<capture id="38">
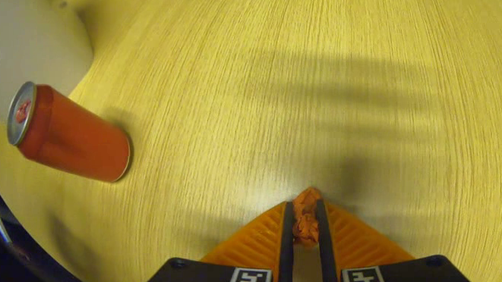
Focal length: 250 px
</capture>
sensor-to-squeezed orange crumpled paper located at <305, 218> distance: 13 cm.
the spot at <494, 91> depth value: 15 cm.
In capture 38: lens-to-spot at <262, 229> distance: 12 cm.
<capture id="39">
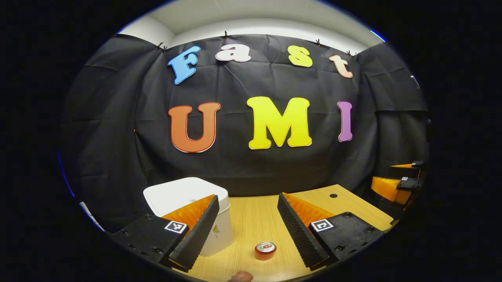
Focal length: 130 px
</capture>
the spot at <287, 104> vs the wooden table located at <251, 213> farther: The spot at <287, 104>.
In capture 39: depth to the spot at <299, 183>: 66 cm.
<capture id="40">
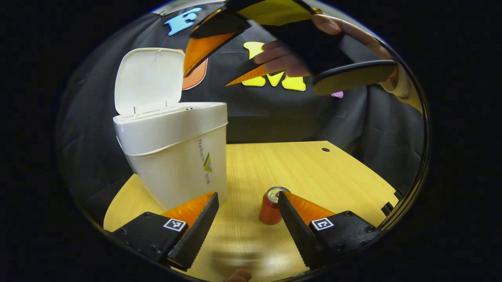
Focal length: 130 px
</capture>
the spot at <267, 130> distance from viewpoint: 68 cm.
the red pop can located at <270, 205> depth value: 21 cm.
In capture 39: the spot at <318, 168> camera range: 64 cm.
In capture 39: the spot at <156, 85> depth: 59 cm.
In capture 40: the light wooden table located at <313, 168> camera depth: 48 cm.
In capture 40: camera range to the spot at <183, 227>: 6 cm.
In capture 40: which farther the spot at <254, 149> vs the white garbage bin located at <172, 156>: The spot at <254, 149>.
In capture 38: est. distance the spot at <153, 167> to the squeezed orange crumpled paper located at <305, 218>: 14 cm.
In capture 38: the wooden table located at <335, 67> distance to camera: 20 cm.
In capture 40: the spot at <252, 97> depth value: 56 cm.
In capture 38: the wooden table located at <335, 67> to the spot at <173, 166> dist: 17 cm.
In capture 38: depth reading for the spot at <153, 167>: 21 cm.
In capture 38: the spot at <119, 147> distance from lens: 19 cm.
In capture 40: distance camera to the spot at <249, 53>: 46 cm.
